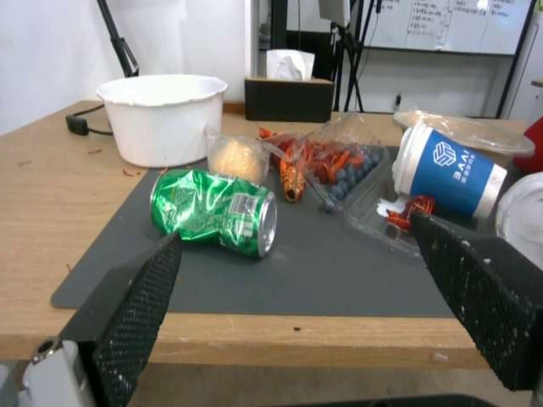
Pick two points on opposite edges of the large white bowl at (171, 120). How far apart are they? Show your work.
Real size: about 18.2 cm
Edges: (110, 122), (220, 119)
Size in the image = sqrt((220 - 110)^2 + (122 - 119)^2) = 110 px
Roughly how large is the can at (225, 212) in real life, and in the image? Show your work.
Real size: about 14.5 cm
Edges: (150, 195), (276, 224)
Size in the image = sqrt((276 - 150)^2 + (224 - 195)^2) = 129 px
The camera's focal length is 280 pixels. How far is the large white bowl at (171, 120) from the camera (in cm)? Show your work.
Depth = focal length * real size / size in the image = 280 * 18.2 / 110 = 46.3 cm
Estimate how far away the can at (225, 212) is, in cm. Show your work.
Depth = focal length * real size / size in the image = 280 * 14.5 / 129 = 31.5 cm
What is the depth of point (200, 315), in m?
0.25
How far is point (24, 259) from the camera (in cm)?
30.2
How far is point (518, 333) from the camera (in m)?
0.07
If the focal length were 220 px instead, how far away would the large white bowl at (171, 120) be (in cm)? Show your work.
Depth = focal length * real size / size in the image = 220 * 18.2 / 110 = 36.4 cm
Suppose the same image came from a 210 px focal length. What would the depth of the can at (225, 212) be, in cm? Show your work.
Depth = focal length * real size / size in the image = 210 * 14.5 / 129 = 23.6 cm
